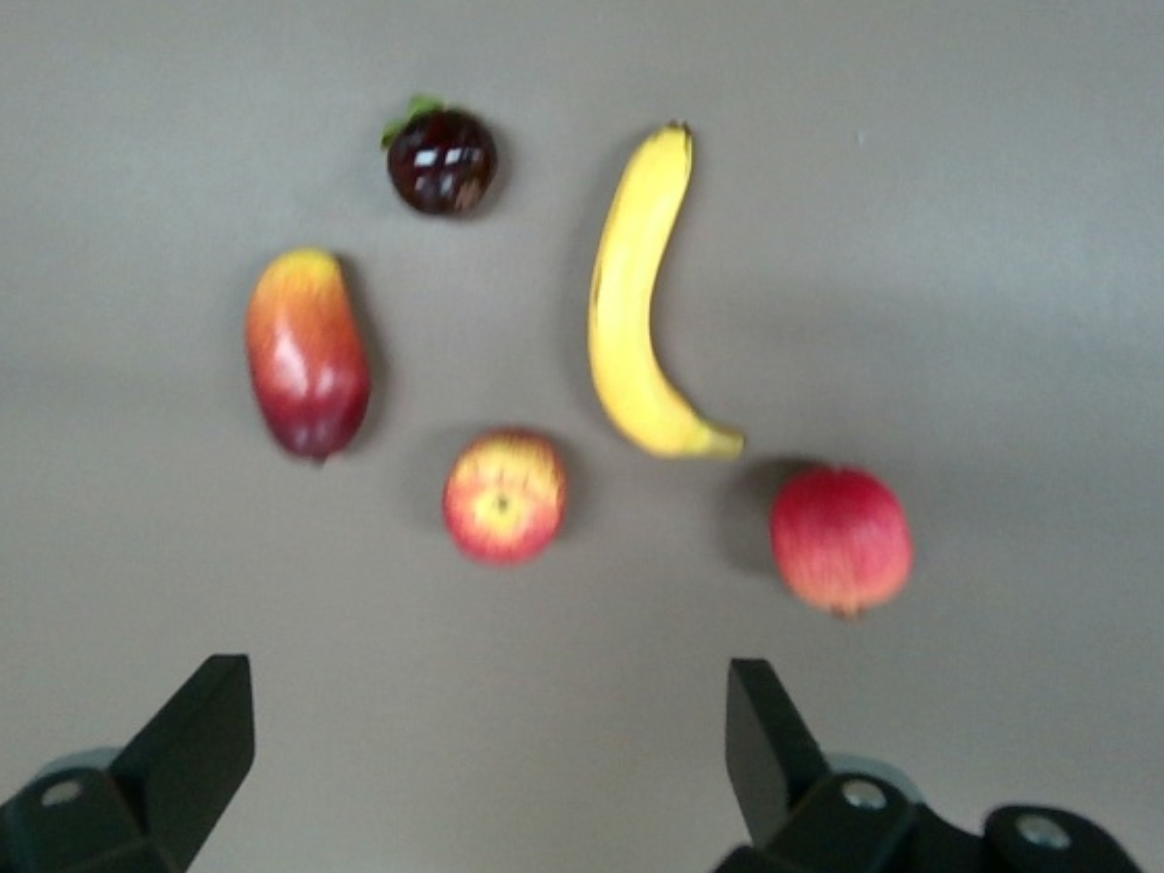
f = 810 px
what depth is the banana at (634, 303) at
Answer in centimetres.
44.4 centimetres
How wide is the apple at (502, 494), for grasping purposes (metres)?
0.067 metres
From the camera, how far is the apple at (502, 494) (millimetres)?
440 millimetres
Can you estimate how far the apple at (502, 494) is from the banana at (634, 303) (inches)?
5.0 inches
